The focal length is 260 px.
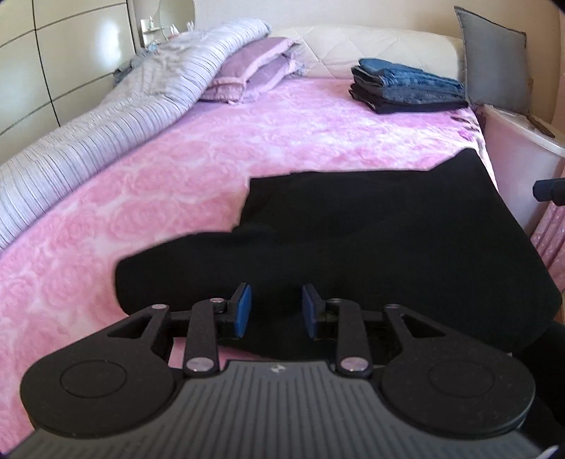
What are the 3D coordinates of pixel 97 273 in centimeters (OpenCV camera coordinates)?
(-25.3, 5.8, 29.5)

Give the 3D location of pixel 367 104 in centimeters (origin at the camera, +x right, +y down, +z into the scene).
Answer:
(24.9, -36.8, 68.2)

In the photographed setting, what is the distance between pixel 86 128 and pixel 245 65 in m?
0.555

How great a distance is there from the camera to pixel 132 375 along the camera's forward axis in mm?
52

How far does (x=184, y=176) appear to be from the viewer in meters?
0.466

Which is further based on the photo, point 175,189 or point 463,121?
point 463,121

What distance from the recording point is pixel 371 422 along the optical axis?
42mm

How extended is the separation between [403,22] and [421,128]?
0.839 meters

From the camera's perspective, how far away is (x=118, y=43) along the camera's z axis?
52.92 inches

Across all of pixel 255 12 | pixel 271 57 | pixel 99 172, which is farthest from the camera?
pixel 255 12

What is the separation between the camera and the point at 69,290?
271 millimetres

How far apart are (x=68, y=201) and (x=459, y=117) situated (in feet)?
3.410

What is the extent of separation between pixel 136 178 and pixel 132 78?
71.5cm

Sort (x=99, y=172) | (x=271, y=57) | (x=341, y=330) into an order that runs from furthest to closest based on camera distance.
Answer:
(x=271, y=57), (x=99, y=172), (x=341, y=330)

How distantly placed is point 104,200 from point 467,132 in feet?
2.737

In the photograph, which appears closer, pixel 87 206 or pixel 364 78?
pixel 87 206

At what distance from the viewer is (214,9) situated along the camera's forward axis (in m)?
1.179

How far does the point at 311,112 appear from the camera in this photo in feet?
2.180

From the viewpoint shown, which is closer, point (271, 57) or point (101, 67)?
point (271, 57)

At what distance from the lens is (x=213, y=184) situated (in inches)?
16.90

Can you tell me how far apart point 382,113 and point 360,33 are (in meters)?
0.589

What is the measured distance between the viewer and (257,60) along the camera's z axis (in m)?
0.799

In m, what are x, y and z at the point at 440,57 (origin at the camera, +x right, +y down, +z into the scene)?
(0.631, -0.688, 0.744)
